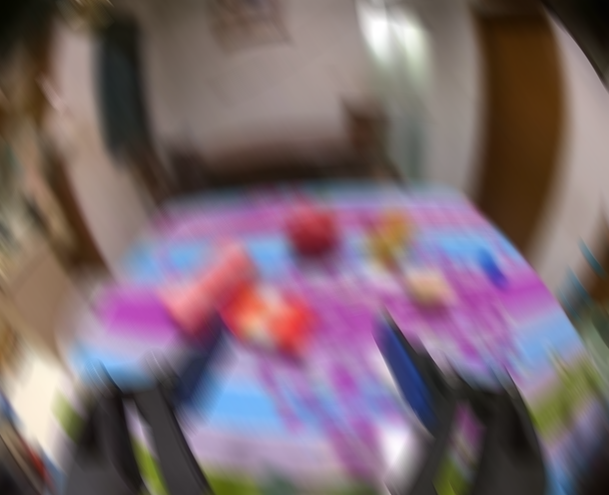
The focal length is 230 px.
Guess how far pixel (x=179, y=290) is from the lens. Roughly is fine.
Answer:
Maybe 251 millimeters.
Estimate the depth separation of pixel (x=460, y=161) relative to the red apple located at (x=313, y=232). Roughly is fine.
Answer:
Close to 1324 millimeters.
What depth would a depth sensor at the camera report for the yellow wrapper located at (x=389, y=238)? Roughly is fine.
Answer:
I'd estimate 319 millimeters.
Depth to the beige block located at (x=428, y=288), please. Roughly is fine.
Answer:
I'd say 242 millimeters.
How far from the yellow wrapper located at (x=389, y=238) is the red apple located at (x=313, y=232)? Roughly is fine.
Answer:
approx 111 millimeters
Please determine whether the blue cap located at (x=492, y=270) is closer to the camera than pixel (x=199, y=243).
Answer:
Yes.
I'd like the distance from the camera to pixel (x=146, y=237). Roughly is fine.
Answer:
Around 1407 millimeters.
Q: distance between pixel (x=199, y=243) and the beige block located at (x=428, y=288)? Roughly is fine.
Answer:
I'd say 376 millimeters.
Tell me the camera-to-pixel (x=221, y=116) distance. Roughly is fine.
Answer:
Looks like 1674 millimeters.
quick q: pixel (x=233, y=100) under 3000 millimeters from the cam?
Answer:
Yes.
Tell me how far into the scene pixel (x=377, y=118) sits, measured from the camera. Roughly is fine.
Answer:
1591 millimeters, roughly.
